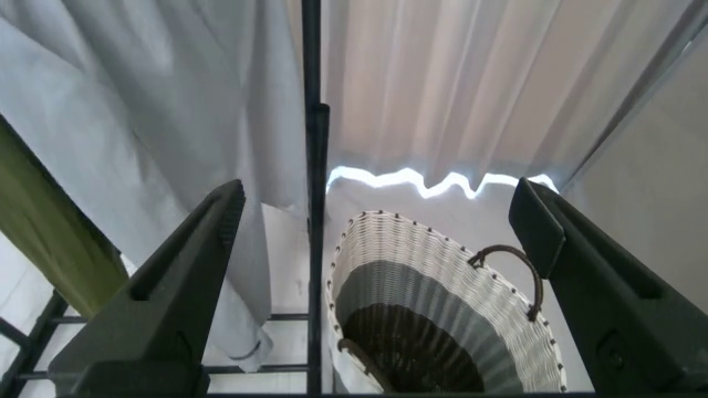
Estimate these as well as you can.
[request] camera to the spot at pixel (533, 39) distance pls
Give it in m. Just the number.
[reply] 1.063
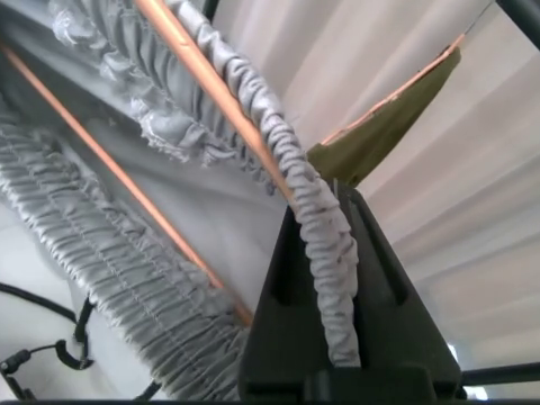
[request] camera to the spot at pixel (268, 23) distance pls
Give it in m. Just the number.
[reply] 1.374
